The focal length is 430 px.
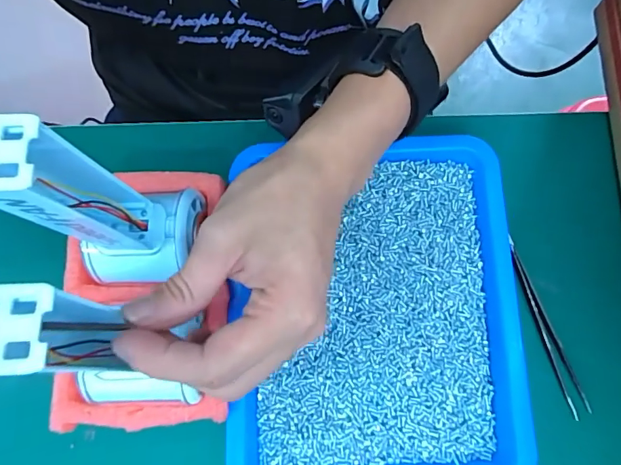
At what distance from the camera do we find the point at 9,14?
595 millimetres

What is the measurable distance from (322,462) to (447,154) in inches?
8.28

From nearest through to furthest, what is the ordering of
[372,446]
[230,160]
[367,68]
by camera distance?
[367,68] < [372,446] < [230,160]

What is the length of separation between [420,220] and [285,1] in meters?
0.158

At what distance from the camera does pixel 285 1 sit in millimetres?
268

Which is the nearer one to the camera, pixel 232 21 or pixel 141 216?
pixel 141 216

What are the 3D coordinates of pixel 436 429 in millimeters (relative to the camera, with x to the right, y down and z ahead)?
(77, 120, 255)

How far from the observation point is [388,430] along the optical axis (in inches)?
10.15

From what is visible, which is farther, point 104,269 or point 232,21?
point 232,21

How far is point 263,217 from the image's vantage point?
17.5cm

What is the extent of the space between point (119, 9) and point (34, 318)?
0.711 ft

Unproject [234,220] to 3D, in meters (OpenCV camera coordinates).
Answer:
(-0.030, -0.004, 0.174)

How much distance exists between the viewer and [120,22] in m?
0.370

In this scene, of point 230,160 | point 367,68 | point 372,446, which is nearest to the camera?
point 367,68

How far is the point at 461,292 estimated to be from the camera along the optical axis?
26.6cm

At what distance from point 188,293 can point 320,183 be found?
73mm

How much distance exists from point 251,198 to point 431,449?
7.37 inches

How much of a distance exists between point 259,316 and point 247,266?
0.024 metres

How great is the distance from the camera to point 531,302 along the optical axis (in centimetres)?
27.3

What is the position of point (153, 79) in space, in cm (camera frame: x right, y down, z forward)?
(-13.2, -12.9, 37.8)

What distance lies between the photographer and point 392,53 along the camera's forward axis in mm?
210

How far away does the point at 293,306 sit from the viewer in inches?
6.41
